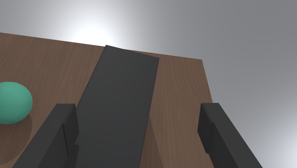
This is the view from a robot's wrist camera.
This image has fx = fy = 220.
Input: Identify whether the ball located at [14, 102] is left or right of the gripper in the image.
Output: left
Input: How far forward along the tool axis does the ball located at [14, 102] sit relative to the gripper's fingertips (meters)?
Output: roughly 0.058 m
